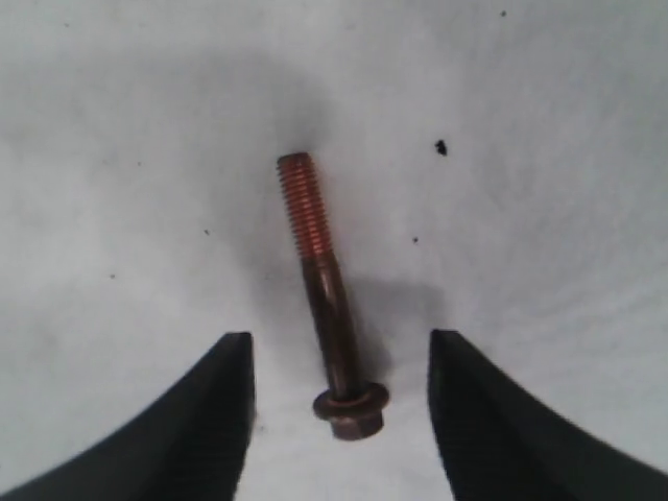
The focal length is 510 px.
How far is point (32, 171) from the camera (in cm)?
15.2
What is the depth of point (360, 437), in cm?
13.9
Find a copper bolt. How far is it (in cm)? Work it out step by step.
Location: (326, 293)
Endpoints: (280, 182), (363, 437)
Apparent size = √((363 - 280)² + (437 - 182)²) = 268 px
Physical size ≈ 7.2 cm
Distance = focal length × physical size / apparent size = 510 × 7.2 / 268 = 13.7 cm
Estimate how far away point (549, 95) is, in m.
0.124
